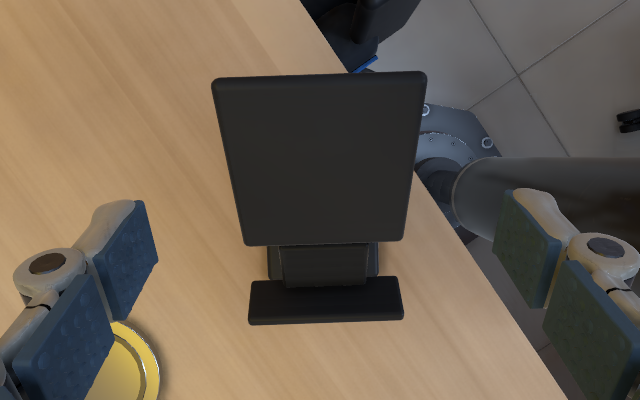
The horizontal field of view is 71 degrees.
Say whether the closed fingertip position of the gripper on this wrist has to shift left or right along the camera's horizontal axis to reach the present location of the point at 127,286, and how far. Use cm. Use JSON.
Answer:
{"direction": "left", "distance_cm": 5.4}

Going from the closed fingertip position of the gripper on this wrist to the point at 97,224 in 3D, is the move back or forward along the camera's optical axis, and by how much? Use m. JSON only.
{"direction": "back", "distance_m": 0.018}

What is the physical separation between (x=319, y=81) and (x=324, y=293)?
0.355ft

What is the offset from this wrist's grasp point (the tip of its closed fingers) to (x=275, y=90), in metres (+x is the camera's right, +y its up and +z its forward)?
(-0.016, 0.042, 0.003)

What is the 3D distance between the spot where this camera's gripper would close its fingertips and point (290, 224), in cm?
4.8

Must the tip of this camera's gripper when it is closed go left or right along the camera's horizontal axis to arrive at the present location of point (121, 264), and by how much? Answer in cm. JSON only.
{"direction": "left", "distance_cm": 5.4}

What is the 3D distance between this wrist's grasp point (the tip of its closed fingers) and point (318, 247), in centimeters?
5.8

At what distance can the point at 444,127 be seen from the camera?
1.03 m

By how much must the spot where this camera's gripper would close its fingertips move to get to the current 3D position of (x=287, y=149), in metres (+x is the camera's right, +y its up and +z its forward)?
(-0.013, 0.025, 0.019)

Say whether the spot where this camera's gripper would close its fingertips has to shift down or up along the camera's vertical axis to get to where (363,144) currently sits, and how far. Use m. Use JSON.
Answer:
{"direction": "up", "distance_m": 0.027}

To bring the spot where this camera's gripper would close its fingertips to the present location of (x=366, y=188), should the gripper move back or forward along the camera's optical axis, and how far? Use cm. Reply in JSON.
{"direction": "forward", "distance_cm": 3.3}

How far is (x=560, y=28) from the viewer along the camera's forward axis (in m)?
1.06

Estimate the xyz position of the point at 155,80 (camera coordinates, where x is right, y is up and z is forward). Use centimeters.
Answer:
(-10.9, 8.0, 29.9)

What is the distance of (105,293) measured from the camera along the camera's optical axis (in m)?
0.12

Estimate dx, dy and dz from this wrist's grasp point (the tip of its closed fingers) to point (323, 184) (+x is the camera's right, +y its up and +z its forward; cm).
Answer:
(0.0, 1.3, 3.1)

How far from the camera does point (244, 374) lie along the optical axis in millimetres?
319

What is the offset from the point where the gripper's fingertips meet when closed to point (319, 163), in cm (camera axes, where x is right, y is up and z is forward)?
(-0.2, 2.1, 2.4)

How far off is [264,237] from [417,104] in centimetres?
8.5

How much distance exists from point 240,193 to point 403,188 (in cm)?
6.3

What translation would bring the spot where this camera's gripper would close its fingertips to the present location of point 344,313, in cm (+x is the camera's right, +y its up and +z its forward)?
(1.0, -4.4, 6.5)
